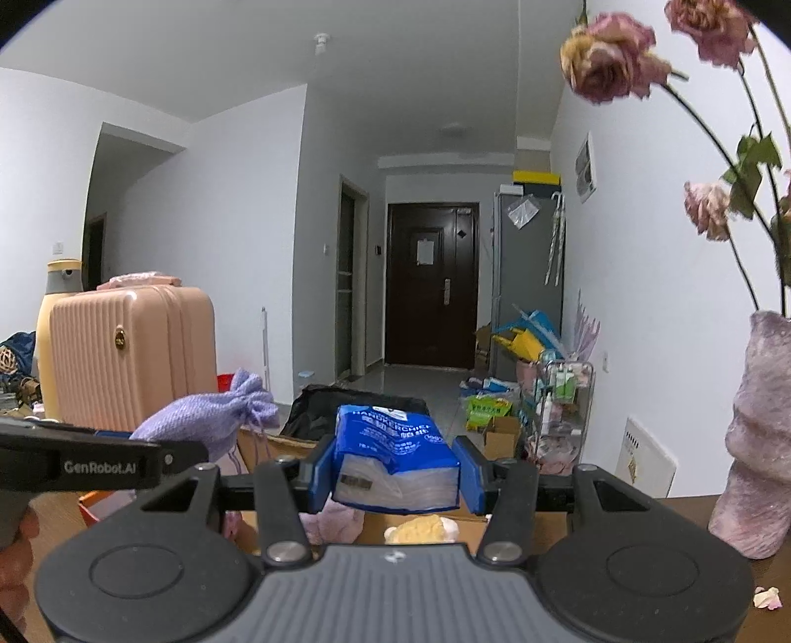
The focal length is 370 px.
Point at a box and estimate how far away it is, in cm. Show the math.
Pixel: (501, 434)
Endpoints: (483, 438), (518, 438)
Apparent span = 518 − 483 = 35 px
Physical span ≈ 19.2 cm
Distance = focal length × physical span ÷ apparent span = 370 × 19.2 ÷ 35 = 203.0 cm
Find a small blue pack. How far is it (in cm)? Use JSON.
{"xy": [394, 463], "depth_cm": 12.5}
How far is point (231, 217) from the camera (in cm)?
269.0
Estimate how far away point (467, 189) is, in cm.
428.3
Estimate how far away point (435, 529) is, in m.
0.259
